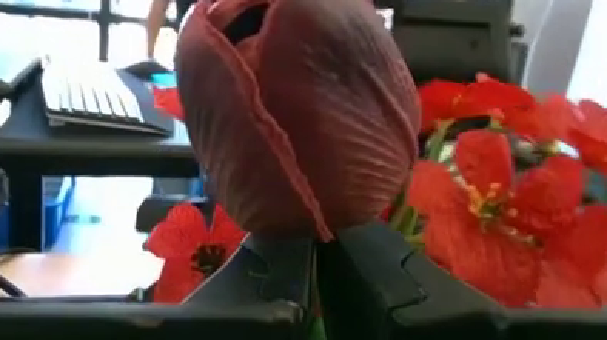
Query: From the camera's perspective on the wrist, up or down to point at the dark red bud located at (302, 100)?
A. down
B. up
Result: B.
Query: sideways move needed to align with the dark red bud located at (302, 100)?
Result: 0.5 cm left
